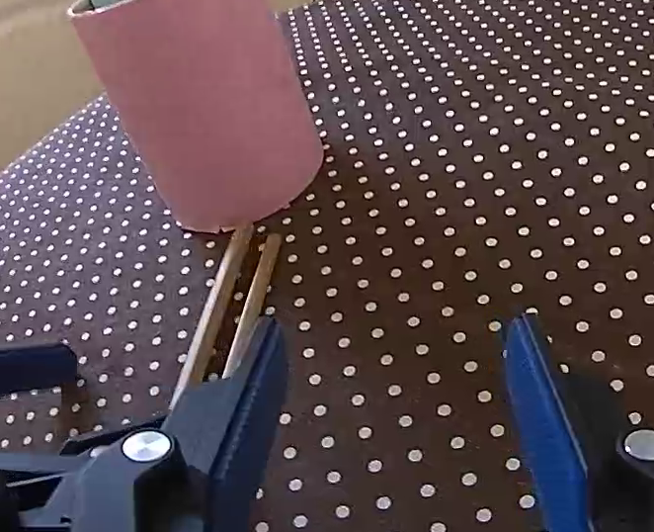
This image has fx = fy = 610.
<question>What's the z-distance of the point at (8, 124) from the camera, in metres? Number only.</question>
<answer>1.083</answer>
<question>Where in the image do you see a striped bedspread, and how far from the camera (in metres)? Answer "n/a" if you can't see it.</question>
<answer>n/a</answer>
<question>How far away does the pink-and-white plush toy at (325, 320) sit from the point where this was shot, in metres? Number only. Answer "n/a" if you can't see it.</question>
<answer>n/a</answer>
